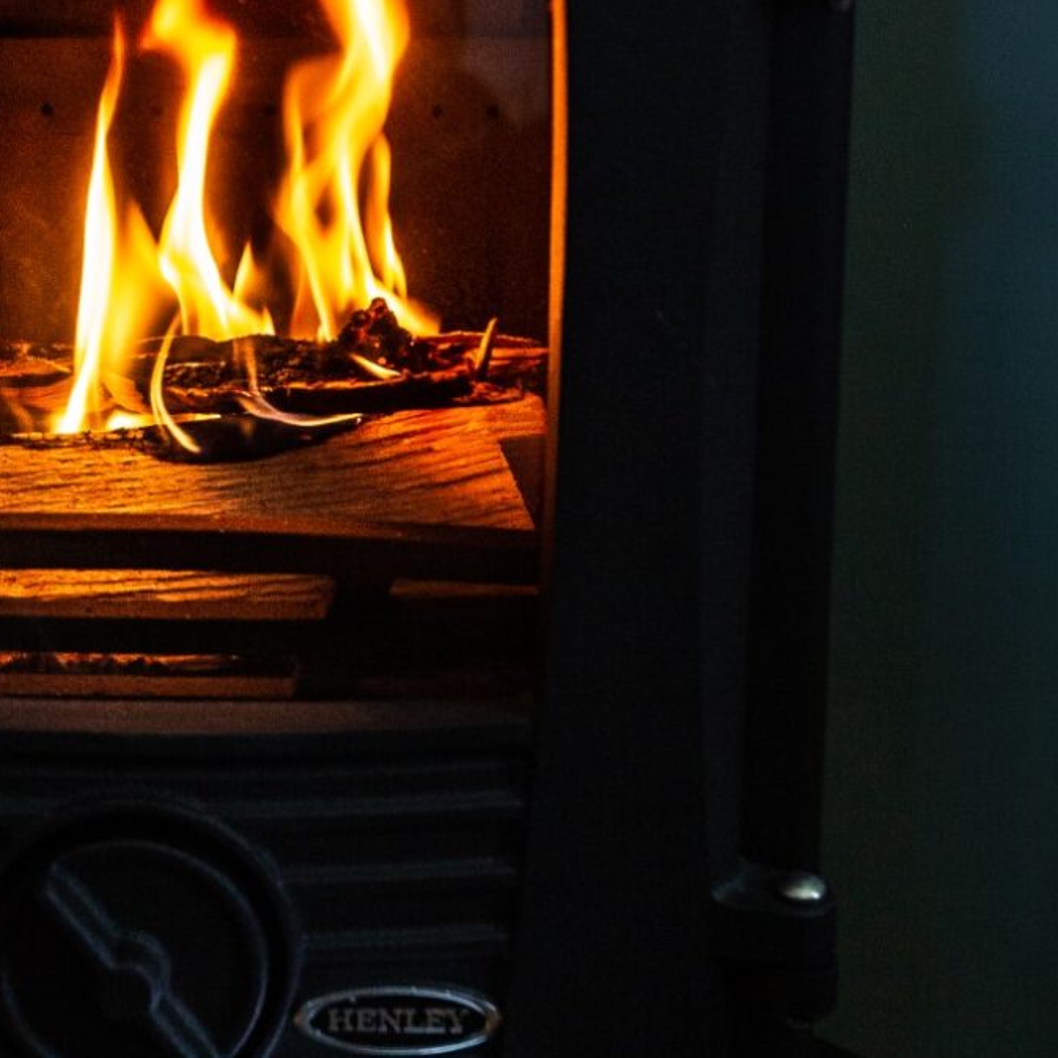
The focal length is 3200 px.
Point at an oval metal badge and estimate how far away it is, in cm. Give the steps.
Position in the image: (400, 1021)
Edge pixels: (291, 1021), (497, 1021)
Apparent span = 497 - 291 = 206 px
Actual span: about 6.4 cm
Depth = focal length * actual span / apparent span = 3200 * 6.4 / 206 = 99.4 cm
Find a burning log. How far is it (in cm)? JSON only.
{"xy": [206, 371], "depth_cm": 104.4}
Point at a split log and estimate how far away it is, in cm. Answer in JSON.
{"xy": [161, 488], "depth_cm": 102.8}
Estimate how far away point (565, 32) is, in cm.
96.1
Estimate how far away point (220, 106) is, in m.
1.025
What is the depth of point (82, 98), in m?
1.024
